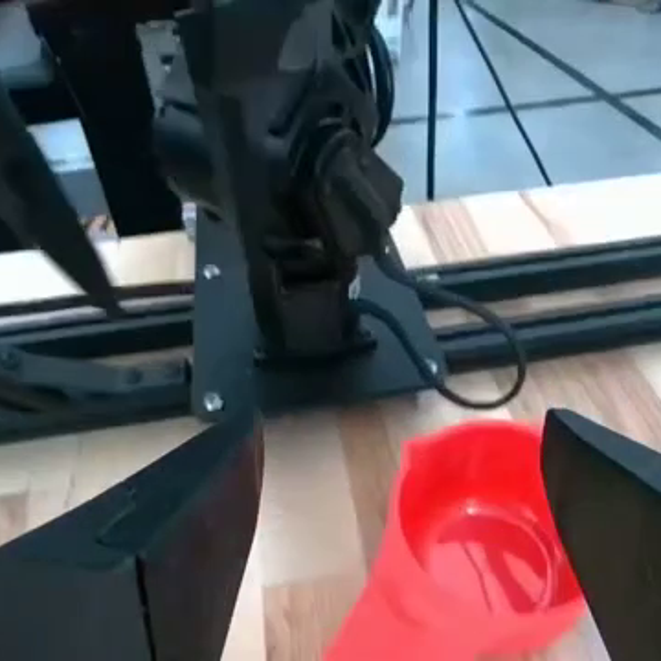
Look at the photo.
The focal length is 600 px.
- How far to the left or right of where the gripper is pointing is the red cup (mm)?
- 44 mm right
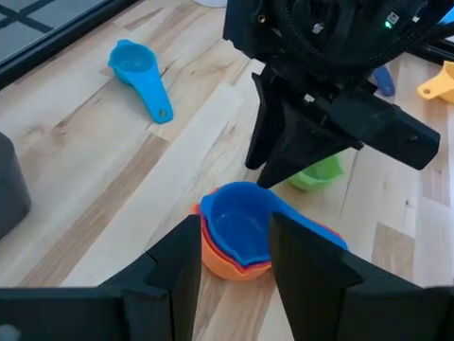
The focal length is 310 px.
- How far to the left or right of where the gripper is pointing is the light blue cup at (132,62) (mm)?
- 115 mm left
